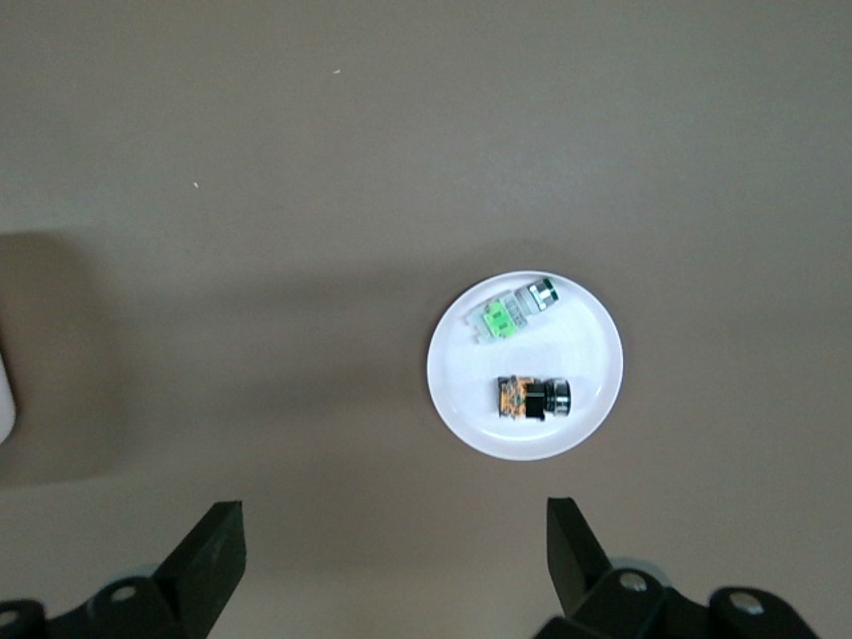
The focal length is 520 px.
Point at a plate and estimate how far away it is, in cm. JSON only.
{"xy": [573, 342], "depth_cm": 49.4}
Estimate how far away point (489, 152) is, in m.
0.47
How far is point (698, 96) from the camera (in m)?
0.45
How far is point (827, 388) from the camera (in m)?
0.50
